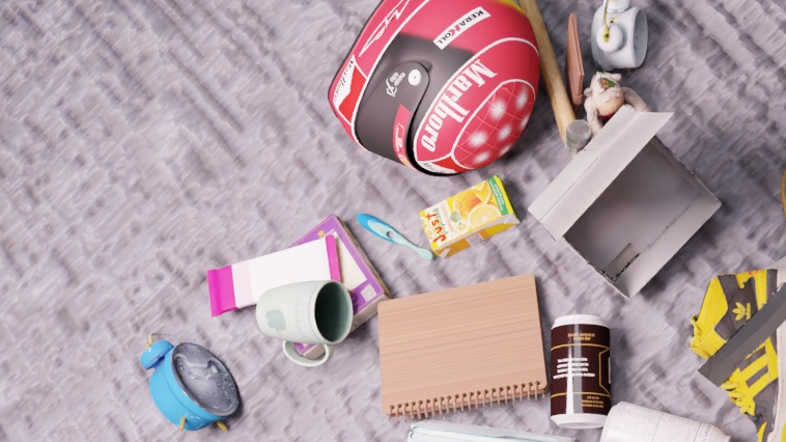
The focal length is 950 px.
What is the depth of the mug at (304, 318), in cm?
122.7
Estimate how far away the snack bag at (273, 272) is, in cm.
128.7
